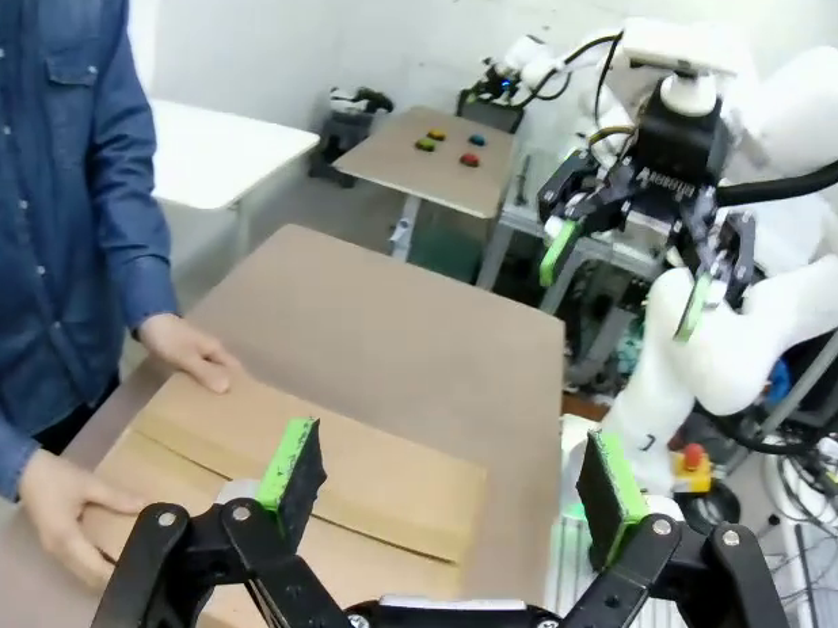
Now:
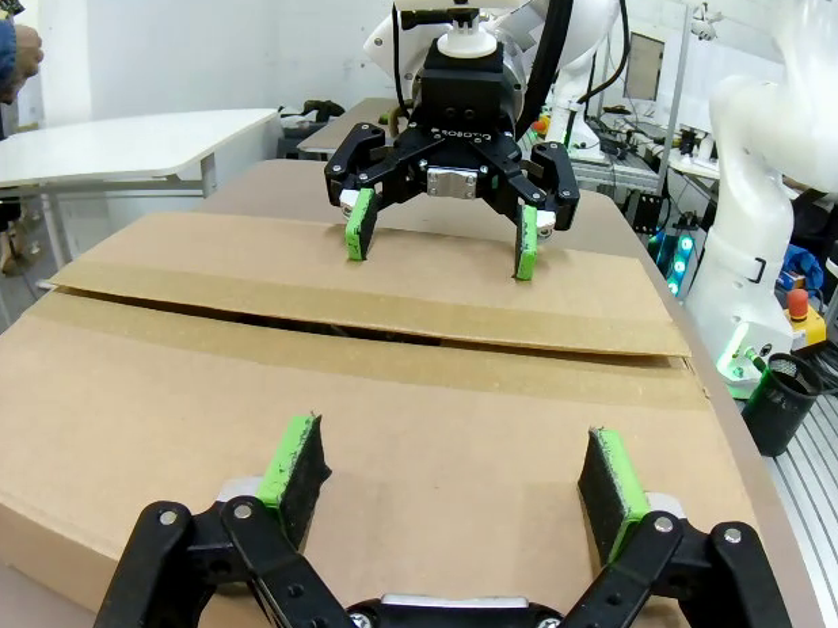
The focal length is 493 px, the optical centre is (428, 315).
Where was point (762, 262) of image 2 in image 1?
[652, 438]
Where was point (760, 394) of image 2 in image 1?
hidden
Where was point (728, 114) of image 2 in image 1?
[664, 314]
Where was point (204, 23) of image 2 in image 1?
[273, 7]
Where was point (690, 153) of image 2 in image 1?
hidden
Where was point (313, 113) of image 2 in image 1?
[364, 102]
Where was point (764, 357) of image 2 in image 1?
hidden
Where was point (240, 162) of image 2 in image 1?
hidden
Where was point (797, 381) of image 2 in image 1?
hidden
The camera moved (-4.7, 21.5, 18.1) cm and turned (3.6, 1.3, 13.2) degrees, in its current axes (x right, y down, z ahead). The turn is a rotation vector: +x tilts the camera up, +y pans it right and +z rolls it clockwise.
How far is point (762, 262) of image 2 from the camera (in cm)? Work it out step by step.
In image 1: (652, 438)
Lens distortion: too large to triangulate
Estimated depth ≈ 51.3 cm
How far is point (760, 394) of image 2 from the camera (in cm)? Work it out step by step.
In image 1: hidden, so can't triangulate
Estimated depth ≈ 47.5 cm
